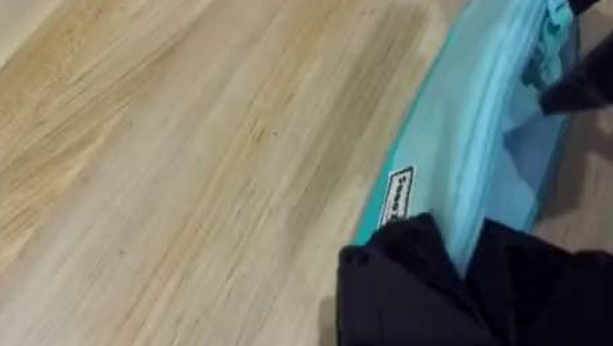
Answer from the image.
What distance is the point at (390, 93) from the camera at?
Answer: 0.308 m
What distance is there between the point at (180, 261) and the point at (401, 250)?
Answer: 0.145 m
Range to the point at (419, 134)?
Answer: 0.214 m
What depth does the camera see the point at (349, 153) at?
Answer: 0.291 m
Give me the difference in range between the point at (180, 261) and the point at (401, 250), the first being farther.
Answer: 0.103 m
